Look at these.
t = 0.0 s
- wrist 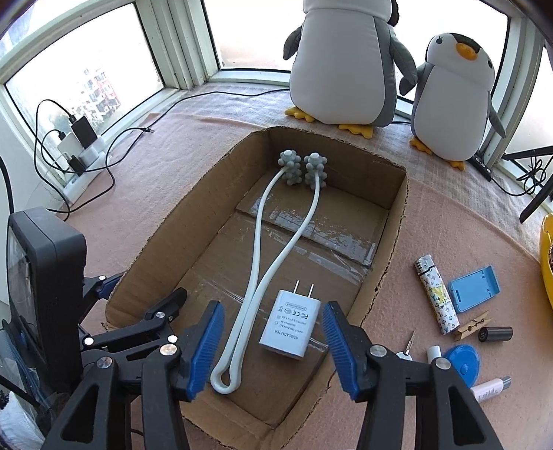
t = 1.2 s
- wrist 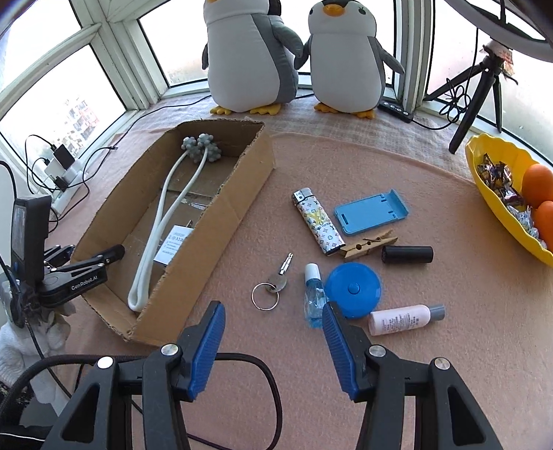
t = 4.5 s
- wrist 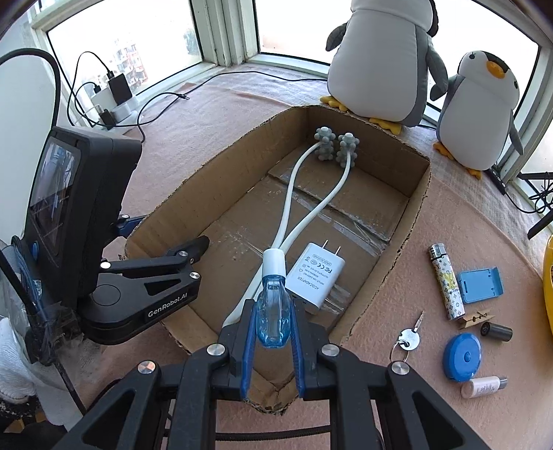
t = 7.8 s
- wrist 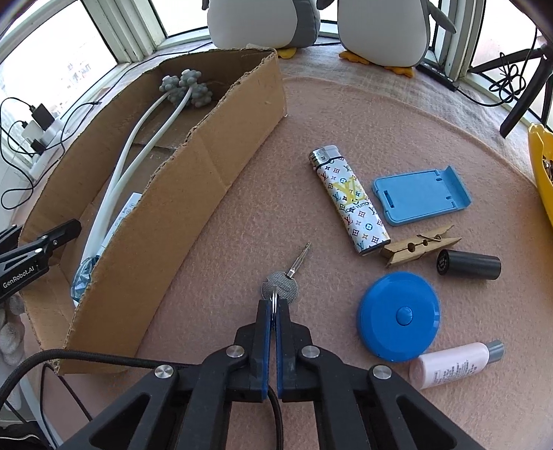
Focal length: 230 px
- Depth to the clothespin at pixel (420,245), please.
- About 11.7 cm from the camera.
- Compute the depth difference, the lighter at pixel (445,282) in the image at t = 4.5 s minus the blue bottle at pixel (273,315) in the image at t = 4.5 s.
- The lighter at pixel (445,282) in the image at t = 4.5 s is farther by 7.0 cm.
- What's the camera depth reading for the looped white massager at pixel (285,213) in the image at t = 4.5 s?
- The looped white massager at pixel (285,213) in the image at t = 4.5 s sits about 19.9 cm away.
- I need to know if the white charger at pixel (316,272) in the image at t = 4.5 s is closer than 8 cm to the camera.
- No
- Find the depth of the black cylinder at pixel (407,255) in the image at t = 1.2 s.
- 18.6 cm.
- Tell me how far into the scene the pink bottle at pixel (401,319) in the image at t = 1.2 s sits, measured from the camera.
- Around 15.1 cm.
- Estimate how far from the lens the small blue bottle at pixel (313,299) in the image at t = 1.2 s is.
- The small blue bottle at pixel (313,299) in the image at t = 1.2 s sits about 17.0 cm away.
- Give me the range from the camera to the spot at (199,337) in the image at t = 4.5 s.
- It's roughly 14.4 cm from the lens.
